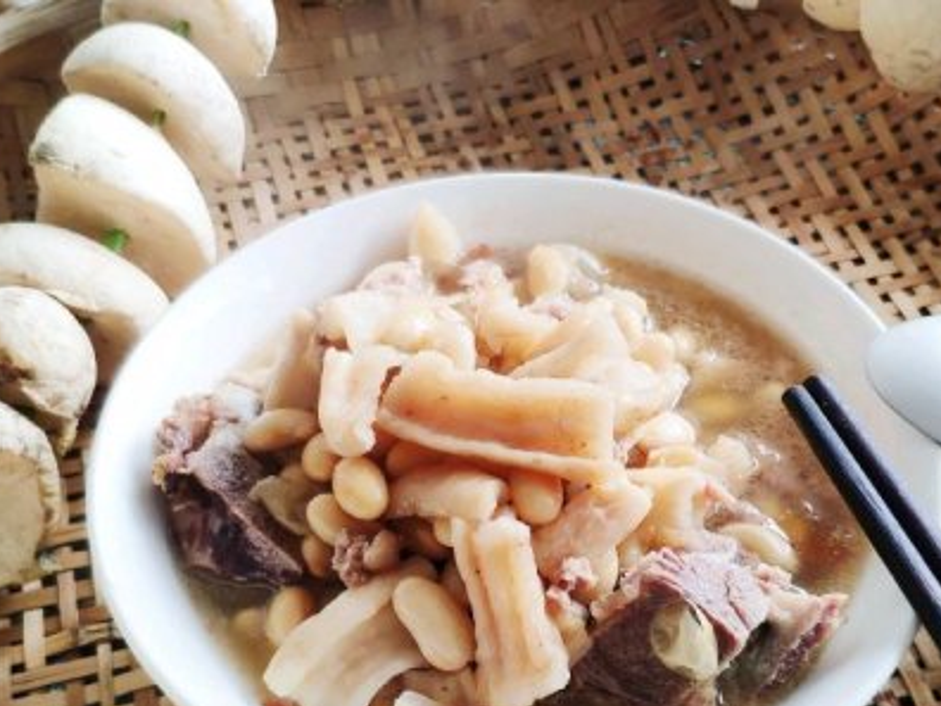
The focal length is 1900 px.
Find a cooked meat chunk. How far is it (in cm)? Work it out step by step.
Position in the image: (699, 628)
Edges: (573, 669), (842, 600)
Apparent size = √((842 − 573)² + (669 − 600)²) = 278 px
Physical size ≈ 6.3 cm
Distance from the camera = focal length × physical size / apparent size = 1900 × 6.3 / 278 = 43.1 cm
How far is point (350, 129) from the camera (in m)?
0.62
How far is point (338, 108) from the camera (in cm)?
62.9
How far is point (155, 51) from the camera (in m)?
0.54
